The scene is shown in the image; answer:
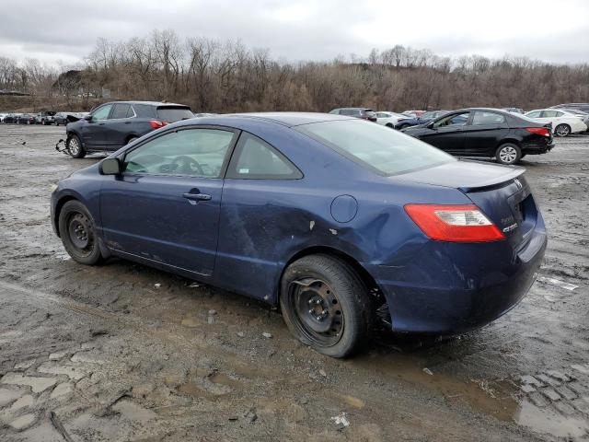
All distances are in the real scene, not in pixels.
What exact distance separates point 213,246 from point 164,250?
59 cm

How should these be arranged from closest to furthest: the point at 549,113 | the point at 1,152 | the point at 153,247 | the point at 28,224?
the point at 153,247 → the point at 28,224 → the point at 1,152 → the point at 549,113

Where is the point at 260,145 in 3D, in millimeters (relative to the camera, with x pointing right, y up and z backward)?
(-238, 538, -3436)

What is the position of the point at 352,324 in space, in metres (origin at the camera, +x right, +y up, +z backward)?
(0.36, -0.63, -2.95)

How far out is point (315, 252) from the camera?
3.12m

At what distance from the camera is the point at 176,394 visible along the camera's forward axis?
274 centimetres

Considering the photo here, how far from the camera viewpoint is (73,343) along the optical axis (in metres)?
3.31

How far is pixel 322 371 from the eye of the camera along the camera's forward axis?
2.99 metres

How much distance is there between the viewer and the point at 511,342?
3361 millimetres

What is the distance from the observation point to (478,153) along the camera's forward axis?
12.9 meters

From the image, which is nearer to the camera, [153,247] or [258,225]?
[258,225]

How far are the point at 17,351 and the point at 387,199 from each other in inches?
102

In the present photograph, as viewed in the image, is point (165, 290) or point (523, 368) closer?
point (523, 368)

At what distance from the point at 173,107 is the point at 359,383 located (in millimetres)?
11420

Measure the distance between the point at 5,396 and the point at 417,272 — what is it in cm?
240

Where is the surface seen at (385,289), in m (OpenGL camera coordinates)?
(0.53, -0.40, -2.82)

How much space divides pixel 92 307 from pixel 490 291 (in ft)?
9.80

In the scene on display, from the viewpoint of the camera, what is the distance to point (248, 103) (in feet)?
222

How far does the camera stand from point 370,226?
2807 mm

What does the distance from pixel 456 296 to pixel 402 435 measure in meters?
0.78

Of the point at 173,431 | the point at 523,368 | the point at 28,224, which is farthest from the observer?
the point at 28,224

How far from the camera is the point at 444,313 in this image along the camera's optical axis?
272 cm

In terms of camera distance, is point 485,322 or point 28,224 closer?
point 485,322
